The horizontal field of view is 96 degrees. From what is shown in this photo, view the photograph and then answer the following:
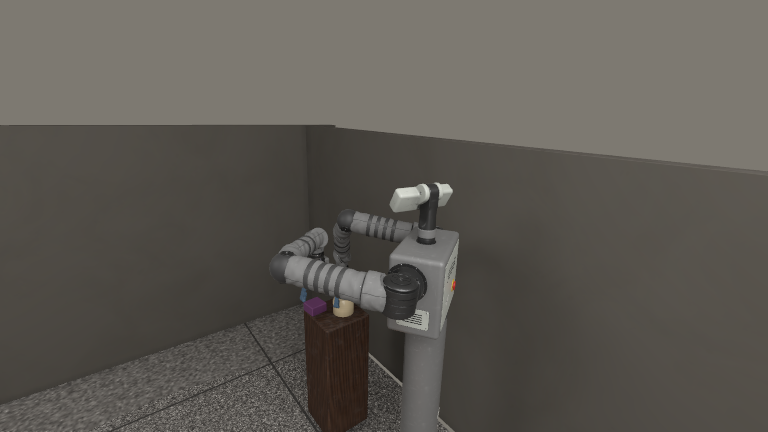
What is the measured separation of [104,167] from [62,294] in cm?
81.6

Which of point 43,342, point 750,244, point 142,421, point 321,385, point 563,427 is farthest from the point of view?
point 43,342

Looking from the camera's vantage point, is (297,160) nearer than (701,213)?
No

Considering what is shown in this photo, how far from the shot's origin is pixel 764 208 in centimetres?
88.1

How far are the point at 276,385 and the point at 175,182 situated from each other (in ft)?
4.938

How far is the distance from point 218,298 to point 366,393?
1.451 m

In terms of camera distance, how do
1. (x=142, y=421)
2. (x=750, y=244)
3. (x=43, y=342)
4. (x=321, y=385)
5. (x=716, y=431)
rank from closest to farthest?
(x=750, y=244)
(x=716, y=431)
(x=321, y=385)
(x=142, y=421)
(x=43, y=342)

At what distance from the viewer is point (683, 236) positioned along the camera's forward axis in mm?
1018

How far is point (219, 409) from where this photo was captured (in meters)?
2.059

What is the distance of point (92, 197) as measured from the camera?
207.5 cm

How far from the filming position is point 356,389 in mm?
1900

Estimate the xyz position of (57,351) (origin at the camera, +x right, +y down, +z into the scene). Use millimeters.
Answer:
(-2034, 844, 2153)

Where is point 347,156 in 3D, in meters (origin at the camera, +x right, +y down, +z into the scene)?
(-0.251, -0.410, 2.379)

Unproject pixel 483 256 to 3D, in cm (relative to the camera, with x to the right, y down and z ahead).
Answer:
(46.1, 18.8, 160.3)

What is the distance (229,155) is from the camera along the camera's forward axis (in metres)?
2.495

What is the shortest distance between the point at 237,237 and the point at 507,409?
84.43 inches

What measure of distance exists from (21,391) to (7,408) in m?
0.094

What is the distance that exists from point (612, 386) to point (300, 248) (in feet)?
4.001

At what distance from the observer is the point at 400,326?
1.128 m

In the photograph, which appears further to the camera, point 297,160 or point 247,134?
point 297,160

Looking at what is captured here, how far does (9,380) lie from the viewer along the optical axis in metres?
2.045

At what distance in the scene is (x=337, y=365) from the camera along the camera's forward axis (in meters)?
1.767

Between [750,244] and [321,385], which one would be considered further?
[321,385]
